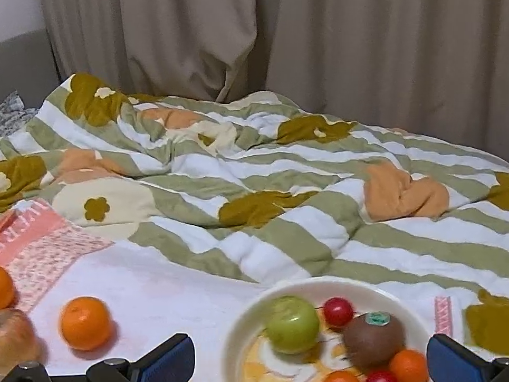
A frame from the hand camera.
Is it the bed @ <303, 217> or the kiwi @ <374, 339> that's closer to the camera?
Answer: The kiwi
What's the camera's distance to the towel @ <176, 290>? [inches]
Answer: 16.9 inches
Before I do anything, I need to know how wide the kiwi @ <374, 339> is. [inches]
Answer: 2.3 inches
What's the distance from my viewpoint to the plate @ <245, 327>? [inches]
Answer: 14.4 inches
